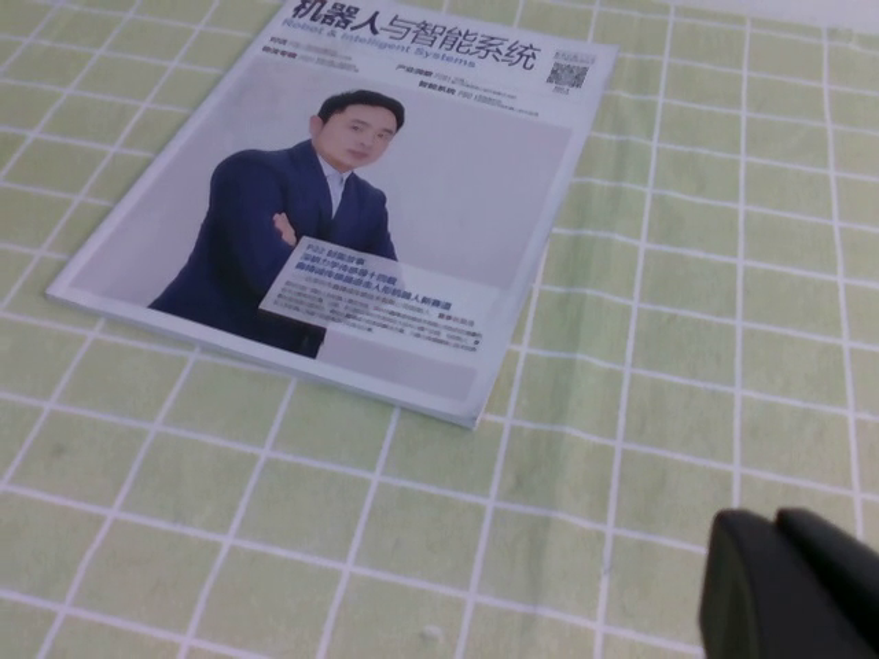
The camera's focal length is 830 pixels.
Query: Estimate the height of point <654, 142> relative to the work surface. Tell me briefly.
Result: It's 0.00 metres up.
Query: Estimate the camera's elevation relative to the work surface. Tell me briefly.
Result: It's 0.31 metres up.
